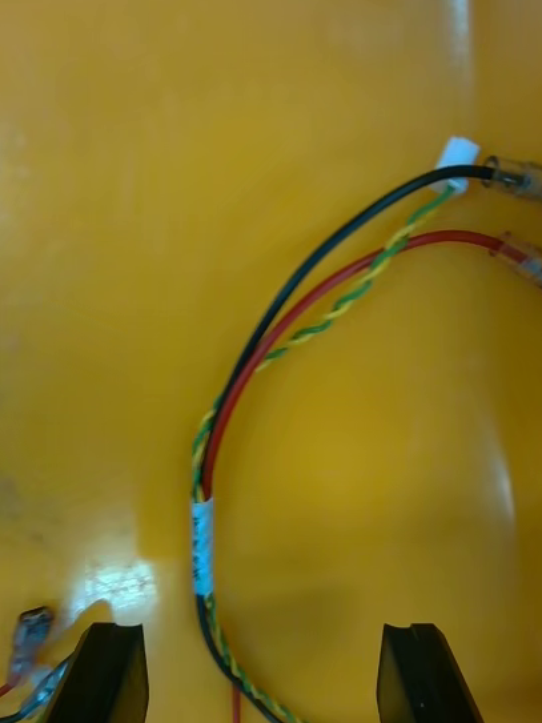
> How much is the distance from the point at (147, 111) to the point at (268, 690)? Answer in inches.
roughly 5.3 inches
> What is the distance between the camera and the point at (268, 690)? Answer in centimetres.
13.1 centimetres from the camera.
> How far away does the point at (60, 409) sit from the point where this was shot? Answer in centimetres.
It's 10.5 centimetres away.
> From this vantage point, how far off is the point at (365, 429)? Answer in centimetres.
Close to 11.0 centimetres.
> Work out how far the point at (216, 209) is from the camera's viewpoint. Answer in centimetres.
Close to 9.5 centimetres.
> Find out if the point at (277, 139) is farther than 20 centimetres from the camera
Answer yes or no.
no
